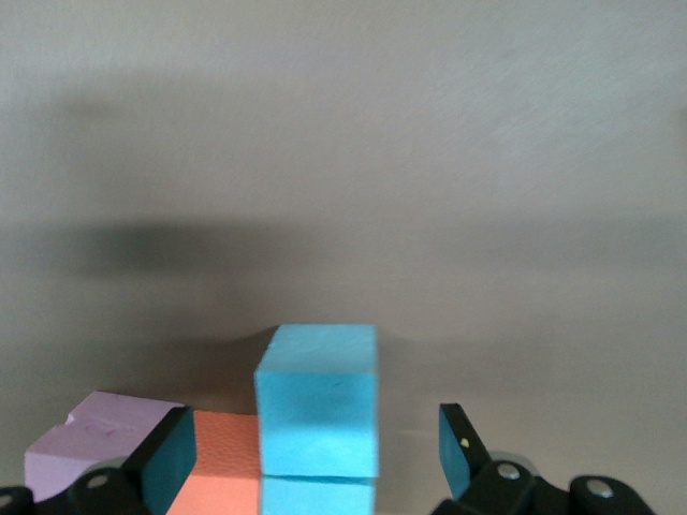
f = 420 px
**Question:** What's the 3D distance the pink block at (103, 429) to the teal block at (316, 374)?
(A) 0.139 meters (B) 0.093 meters
**Answer:** A

**Question:** How much is the width of the teal block at (316, 374)?
(A) 0.036 meters (B) 0.023 meters (C) 0.015 meters (D) 0.056 meters
**Answer:** D

**Question:** length the teal block at (316, 374) please
(A) 0.036 meters (B) 0.386 meters (C) 0.175 meters (D) 0.080 meters
**Answer:** D

